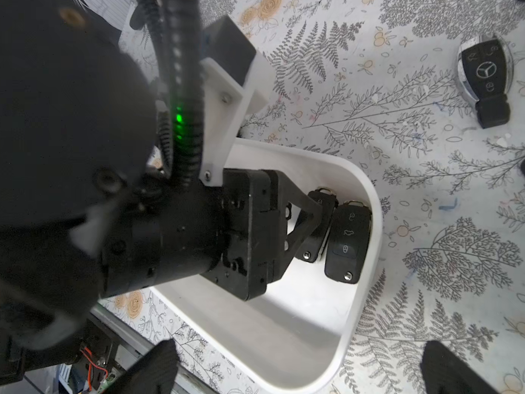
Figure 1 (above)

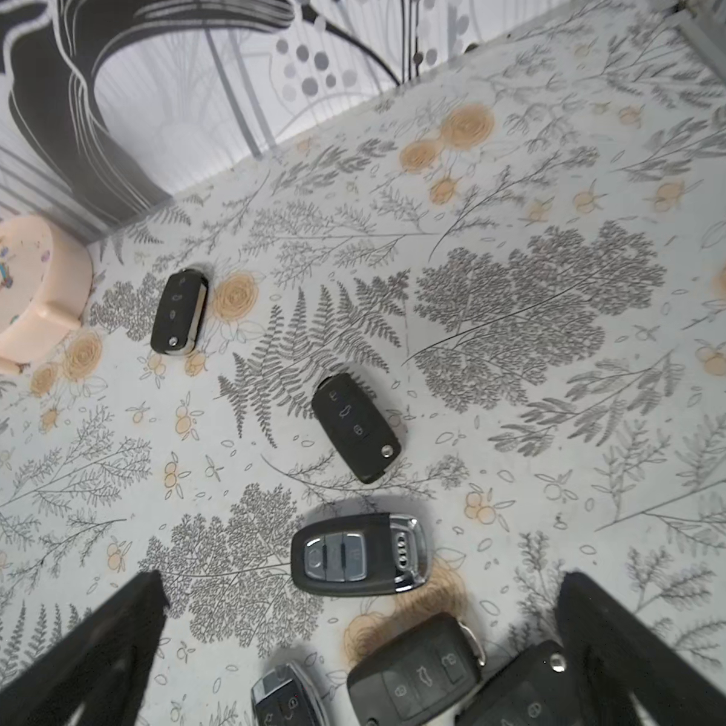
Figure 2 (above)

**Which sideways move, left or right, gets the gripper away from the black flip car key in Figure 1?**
left

